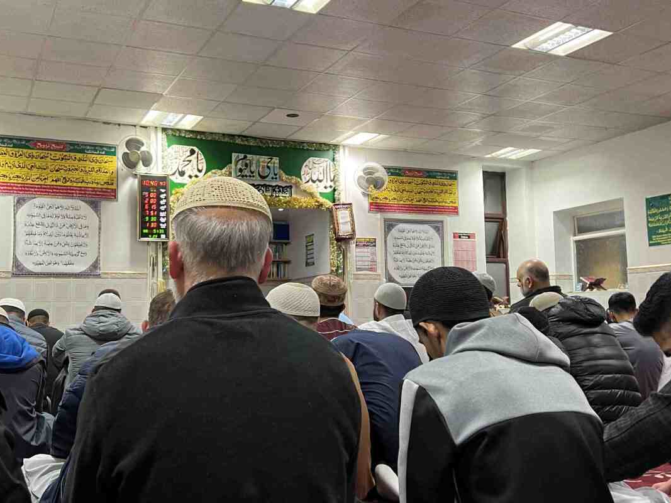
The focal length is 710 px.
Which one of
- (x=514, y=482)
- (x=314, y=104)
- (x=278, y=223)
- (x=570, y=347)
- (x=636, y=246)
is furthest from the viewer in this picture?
(x=278, y=223)

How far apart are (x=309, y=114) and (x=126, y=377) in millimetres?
7422

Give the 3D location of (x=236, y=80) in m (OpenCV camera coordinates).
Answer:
(-0.99, -1.71, 7.12)

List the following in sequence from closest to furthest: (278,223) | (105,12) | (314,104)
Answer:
1. (105,12)
2. (314,104)
3. (278,223)

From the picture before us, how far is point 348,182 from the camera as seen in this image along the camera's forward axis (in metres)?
9.83

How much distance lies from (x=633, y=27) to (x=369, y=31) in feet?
7.43

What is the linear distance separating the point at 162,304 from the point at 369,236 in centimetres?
709

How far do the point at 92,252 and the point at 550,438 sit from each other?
7.55 metres

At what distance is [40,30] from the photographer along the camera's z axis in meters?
5.81

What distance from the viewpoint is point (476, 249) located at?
34.6 ft

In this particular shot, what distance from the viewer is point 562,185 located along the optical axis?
10.6 metres

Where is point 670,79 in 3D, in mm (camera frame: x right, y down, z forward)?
(3499, -1795, 7455)

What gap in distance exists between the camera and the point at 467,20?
5844 millimetres

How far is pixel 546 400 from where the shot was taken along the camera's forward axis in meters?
1.54

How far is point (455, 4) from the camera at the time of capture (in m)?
5.53

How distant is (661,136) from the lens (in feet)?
30.0

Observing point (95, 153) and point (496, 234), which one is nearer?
point (95, 153)

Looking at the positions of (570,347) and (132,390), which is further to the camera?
(570,347)

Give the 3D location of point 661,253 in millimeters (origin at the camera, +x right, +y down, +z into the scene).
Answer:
(4145, 20, 9071)

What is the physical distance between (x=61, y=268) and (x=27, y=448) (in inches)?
178

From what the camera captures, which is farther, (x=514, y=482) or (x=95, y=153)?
(x=95, y=153)

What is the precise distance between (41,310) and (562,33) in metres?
5.45

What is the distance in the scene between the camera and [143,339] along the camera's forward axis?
1.20 meters
